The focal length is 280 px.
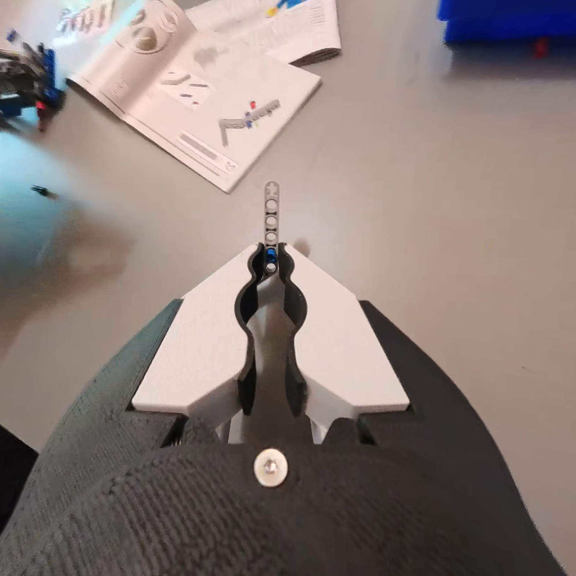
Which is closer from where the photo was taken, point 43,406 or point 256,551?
point 256,551

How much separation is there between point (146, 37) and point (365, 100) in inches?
7.53

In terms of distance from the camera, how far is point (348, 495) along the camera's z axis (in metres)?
0.049

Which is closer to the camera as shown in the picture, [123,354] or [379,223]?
[123,354]

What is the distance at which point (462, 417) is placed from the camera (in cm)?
6.6

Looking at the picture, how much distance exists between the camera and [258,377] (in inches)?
6.11

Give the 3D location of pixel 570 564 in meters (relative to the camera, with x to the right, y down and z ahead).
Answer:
(0.102, 0.100, 0.117)

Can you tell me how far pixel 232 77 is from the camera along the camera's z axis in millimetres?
205

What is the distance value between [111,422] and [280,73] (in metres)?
0.235

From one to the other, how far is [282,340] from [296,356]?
0.268 feet

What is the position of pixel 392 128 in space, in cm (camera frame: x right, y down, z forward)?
(6.4, -9.9, 17.3)

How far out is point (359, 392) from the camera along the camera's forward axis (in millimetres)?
69

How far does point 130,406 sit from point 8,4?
1.973 feet

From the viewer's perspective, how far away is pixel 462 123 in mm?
164

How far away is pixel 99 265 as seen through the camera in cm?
19.7

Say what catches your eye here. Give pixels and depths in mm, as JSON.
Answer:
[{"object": "partly built dark lego model", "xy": [7, 80], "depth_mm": 234}, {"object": "blue pin", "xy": [270, 255], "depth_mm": 142}, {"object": "light grey lego beam", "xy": [272, 213], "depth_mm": 136}, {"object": "small black pin", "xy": [42, 191], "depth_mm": 224}]

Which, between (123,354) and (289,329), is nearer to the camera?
(123,354)

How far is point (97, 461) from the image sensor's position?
5.4cm
